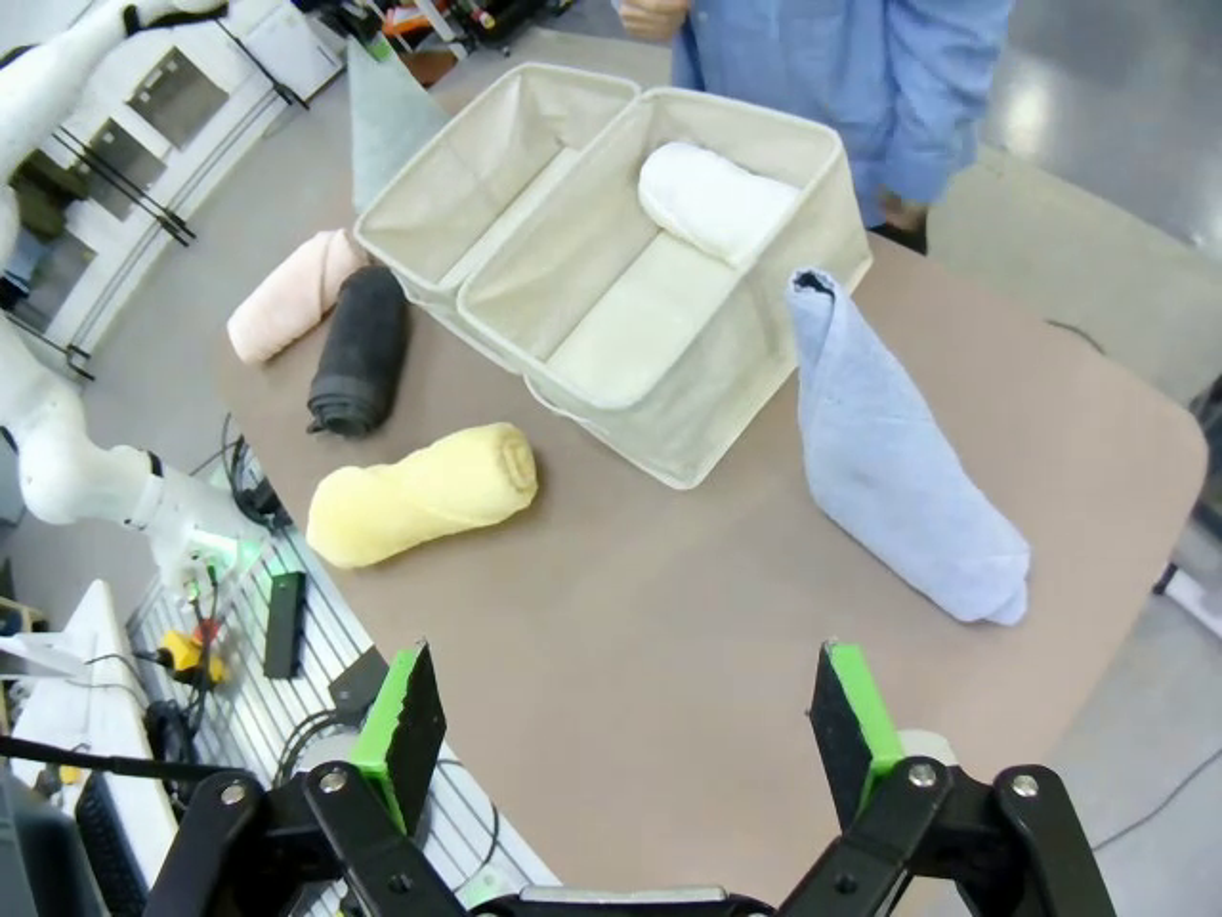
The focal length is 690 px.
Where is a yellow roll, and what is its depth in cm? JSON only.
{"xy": [468, 482], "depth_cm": 56.6}
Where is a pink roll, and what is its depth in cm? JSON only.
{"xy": [298, 291], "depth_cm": 81.8}
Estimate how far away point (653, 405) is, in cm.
46.1
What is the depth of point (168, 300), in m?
3.193
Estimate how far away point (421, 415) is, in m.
0.720
